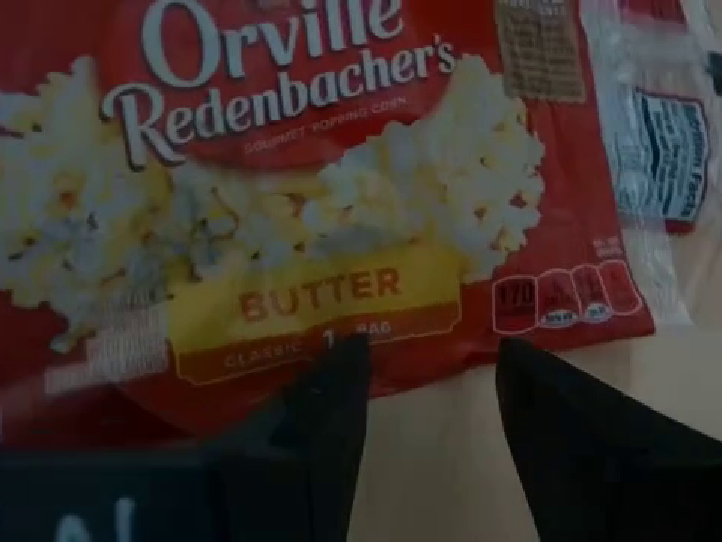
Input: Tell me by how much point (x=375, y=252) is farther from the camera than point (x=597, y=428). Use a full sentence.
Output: Along the viewing axis, point (x=375, y=252) lies beyond point (x=597, y=428) by 45 mm.
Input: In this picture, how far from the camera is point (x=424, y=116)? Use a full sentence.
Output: In this image, the depth of point (x=424, y=116) is roughly 111 mm.
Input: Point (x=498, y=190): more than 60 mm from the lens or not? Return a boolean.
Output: true
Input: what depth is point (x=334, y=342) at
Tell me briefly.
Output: Point (x=334, y=342) has a depth from the camera of 105 mm.
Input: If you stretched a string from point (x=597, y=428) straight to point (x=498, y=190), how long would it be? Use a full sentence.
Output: Point (x=498, y=190) lies at a distance from point (x=597, y=428) of about 64 mm.
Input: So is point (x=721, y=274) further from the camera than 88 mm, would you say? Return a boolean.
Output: true
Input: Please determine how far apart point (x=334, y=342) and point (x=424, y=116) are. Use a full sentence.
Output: The direct distance between point (x=334, y=342) and point (x=424, y=116) works out to 55 mm.
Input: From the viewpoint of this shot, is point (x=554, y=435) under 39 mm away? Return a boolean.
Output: false
